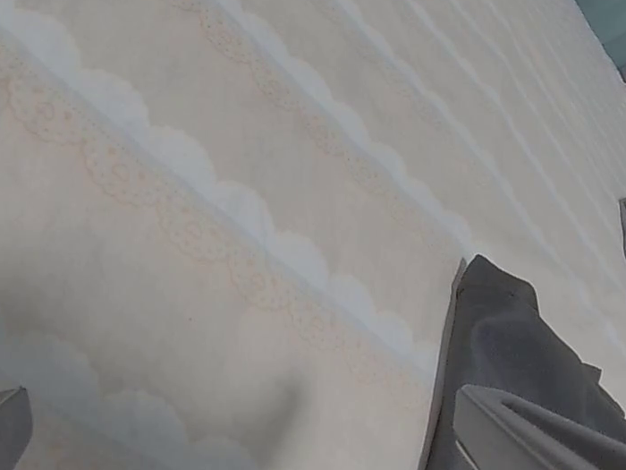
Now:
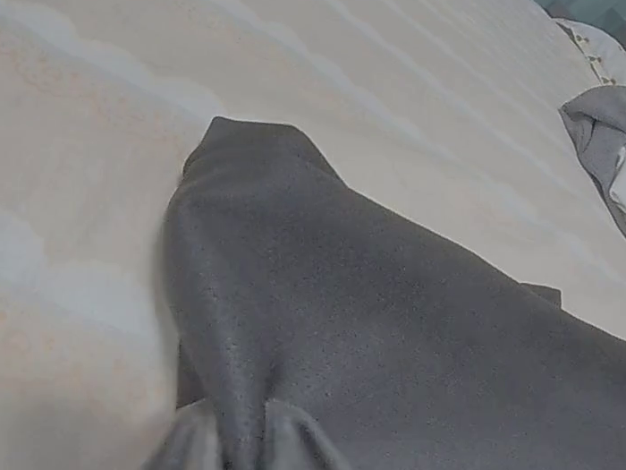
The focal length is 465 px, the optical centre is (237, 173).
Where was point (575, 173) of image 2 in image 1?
[620, 264]
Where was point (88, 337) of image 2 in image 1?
[426, 384]
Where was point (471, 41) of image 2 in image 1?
[574, 136]
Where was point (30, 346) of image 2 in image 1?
[409, 390]
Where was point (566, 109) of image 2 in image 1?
[625, 202]
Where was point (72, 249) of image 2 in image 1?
[421, 334]
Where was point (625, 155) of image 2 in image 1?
out of view
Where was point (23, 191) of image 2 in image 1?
[402, 299]
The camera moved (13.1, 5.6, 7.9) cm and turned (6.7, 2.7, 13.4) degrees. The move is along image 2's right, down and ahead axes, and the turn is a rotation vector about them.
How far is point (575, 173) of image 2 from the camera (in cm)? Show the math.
Match in image 1: (620, 264)
Lens distortion: too large to triangulate
Depth by eye ≈ 39.7 cm
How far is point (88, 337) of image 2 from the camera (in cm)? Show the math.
Match in image 1: (426, 384)
Lens distortion: too large to triangulate
Depth by eye ≈ 10.1 cm
